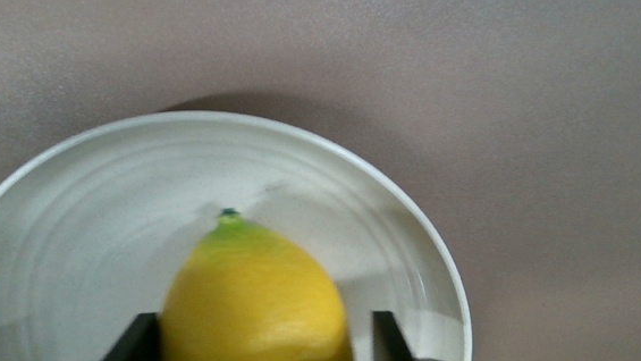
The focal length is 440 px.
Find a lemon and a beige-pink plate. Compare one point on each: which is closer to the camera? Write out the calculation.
Lemon: pixel (258, 326), depth: about 12.4 cm
Beige-pink plate: pixel (53, 219), depth: about 16.5 cm
Compare the depths: 12.4 < 16.5
Answer: lemon
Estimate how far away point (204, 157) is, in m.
0.161
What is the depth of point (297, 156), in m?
0.158
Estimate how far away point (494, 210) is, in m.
0.181
